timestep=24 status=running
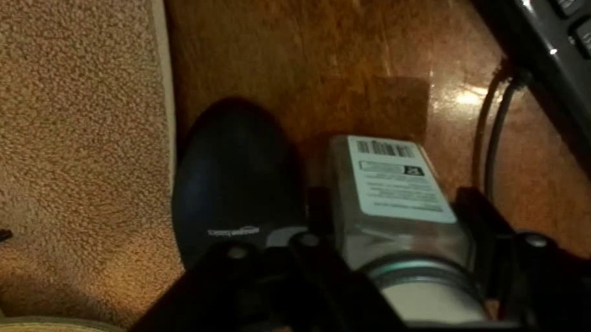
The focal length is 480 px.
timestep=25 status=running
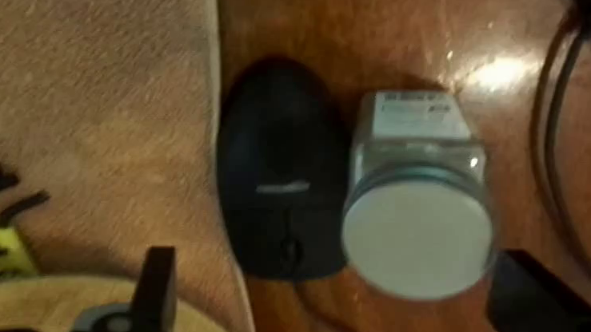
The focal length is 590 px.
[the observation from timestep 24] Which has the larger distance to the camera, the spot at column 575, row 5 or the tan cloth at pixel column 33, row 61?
tan cloth at pixel column 33, row 61

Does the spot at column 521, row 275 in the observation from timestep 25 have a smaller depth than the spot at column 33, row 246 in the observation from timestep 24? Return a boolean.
true

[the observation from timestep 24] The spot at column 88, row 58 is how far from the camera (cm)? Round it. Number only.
21

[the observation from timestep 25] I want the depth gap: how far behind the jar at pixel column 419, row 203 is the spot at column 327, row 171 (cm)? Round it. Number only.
9

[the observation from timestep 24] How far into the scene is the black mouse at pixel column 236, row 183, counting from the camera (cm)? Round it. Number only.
21

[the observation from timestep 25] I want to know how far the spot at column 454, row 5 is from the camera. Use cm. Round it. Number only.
25

